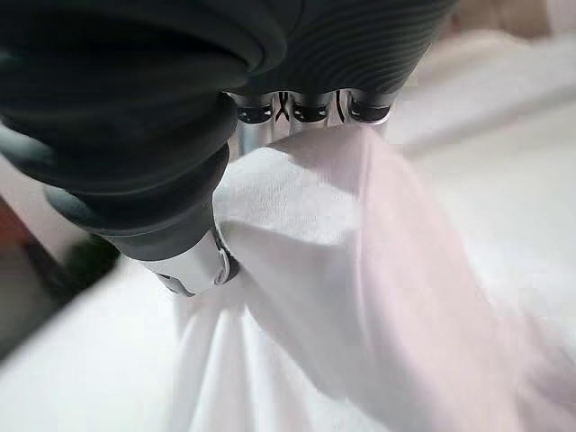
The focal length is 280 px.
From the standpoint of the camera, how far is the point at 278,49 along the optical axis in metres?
0.060

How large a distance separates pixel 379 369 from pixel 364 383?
1.6 cm

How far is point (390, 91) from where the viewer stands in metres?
0.101

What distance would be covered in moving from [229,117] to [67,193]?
4.0cm

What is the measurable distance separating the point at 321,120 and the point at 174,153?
0.083m

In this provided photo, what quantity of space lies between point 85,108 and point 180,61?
17 millimetres

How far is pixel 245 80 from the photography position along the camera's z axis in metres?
0.062

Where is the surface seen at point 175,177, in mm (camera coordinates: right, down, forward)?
(-22, -11, 63)

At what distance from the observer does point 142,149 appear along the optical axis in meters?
0.054

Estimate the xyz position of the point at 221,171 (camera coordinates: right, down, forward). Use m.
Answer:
(-0.015, -0.016, 0.079)

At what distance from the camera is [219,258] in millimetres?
123

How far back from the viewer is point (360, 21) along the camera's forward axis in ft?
0.216

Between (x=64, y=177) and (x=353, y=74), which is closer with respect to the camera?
(x=64, y=177)

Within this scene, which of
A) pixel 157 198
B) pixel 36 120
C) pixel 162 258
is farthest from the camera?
pixel 162 258

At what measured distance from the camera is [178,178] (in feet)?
0.220

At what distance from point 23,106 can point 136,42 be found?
2.0 cm

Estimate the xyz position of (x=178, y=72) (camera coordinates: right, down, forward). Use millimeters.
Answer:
(-17, -27, 49)

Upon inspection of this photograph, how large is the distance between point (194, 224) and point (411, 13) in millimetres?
79

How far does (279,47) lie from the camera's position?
6.0 cm

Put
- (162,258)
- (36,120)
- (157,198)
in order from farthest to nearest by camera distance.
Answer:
(162,258)
(157,198)
(36,120)

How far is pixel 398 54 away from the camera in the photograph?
0.259 feet

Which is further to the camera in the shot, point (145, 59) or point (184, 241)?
point (184, 241)

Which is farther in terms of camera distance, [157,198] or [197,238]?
[197,238]
